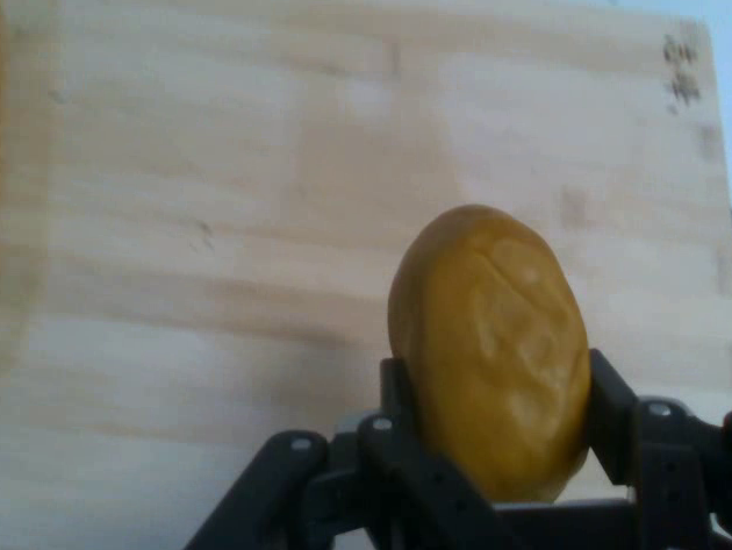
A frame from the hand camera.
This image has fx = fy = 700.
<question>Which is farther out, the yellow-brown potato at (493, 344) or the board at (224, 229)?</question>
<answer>the board</answer>
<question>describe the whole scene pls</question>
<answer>A dark robotic gripper reaches in from the bottom and has its fingers on either side of a smooth, oval, yellow-brown object that looks like a potato. Behind it is a light wooden surface with visible grain and small dark markings in the top right corner.</answer>
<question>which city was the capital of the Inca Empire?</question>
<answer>Cusco was the capital of the Inca Empire.</answer>
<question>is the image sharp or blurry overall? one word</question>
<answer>Blurry</answer>
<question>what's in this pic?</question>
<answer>A black gripper holding a yellow-brown, potato-like object over a pale wooden surface.</answer>
